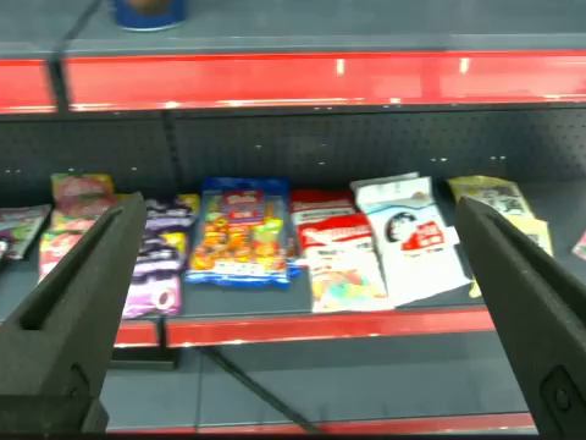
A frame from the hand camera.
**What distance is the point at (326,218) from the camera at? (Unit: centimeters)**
The camera is 71.3 cm from the point at (326,218).

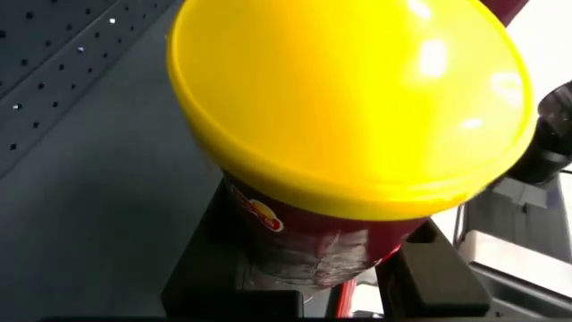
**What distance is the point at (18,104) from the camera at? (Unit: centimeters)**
The camera is 23.8 cm from the point at (18,104).

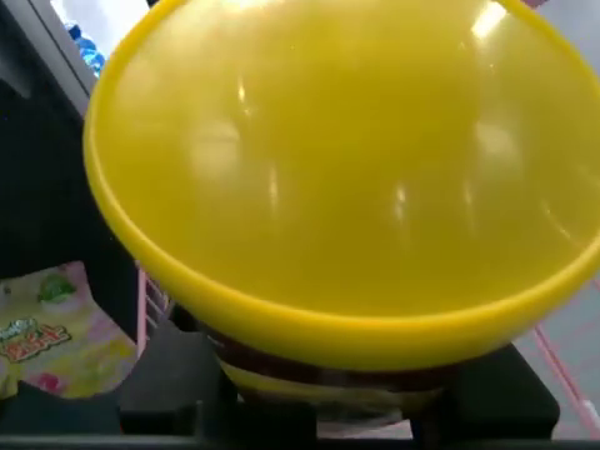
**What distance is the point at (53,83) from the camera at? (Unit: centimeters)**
The camera is 39.7 cm from the point at (53,83).

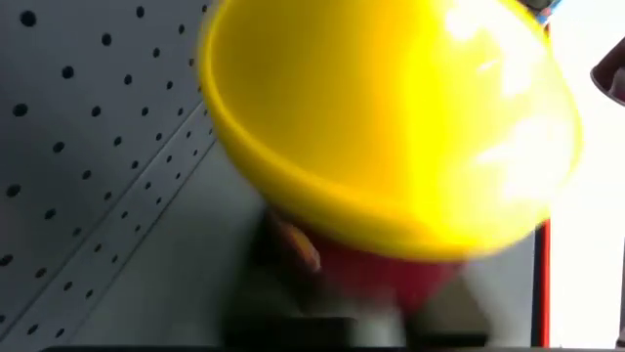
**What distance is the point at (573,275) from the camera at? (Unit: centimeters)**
The camera is 25.1 cm from the point at (573,275).

